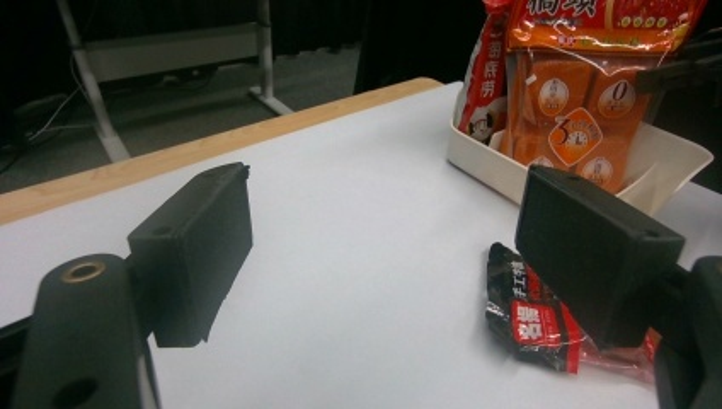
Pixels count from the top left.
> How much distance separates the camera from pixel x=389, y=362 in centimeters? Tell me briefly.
The range from the camera to pixel x=389, y=362 is 26 centimetres.
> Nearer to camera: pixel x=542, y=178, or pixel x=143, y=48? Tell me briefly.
Of pixel x=143, y=48 and pixel x=542, y=178, the one nearer the lens is pixel x=542, y=178.
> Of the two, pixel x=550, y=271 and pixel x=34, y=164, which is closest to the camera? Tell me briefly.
Of pixel x=550, y=271 and pixel x=34, y=164, the shallower in depth is pixel x=550, y=271.
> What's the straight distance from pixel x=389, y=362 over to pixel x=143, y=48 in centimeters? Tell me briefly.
A string stretched from pixel x=389, y=362 to pixel x=143, y=48 would measure 167 centimetres.
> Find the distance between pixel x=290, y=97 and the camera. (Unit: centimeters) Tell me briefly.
Pixel x=290, y=97 sits 201 centimetres from the camera.
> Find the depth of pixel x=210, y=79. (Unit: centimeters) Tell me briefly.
The distance from the camera to pixel x=210, y=79 is 212 centimetres.
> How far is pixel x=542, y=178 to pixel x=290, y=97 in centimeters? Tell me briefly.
Pixel x=542, y=178 and pixel x=290, y=97 sit about 204 centimetres from each other.
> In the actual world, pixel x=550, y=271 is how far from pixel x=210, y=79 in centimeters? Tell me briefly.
The distance separating pixel x=550, y=271 and pixel x=210, y=79 is roughly 234 centimetres.
